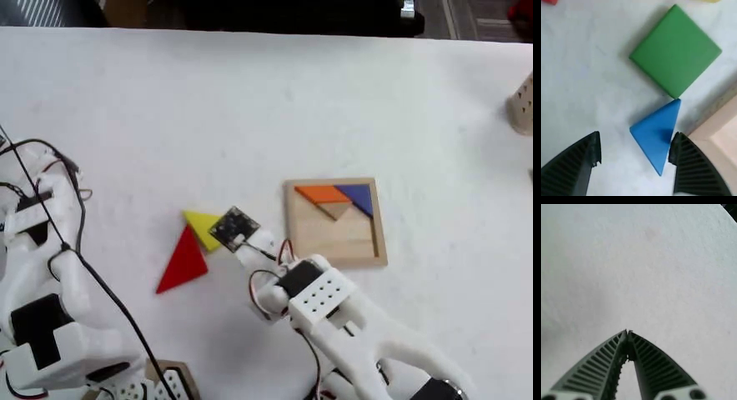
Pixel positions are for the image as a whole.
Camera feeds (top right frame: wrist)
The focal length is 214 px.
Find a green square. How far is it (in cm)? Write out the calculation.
Pixel: (675, 51)
Edge pixels: (651, 76), (698, 28)
Apparent size = sqrt((698 - 651)^2 + (76 - 28)^2) = 67 px
True size: about 3.6 cm
Depth = focal length * true size / apparent size = 214 * 3.6 / 67 = 11.5 cm
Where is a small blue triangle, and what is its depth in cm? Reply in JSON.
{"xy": [657, 136], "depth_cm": 13.0}
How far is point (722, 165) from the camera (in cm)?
14.4
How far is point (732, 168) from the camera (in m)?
0.144
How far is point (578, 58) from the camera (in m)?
0.124
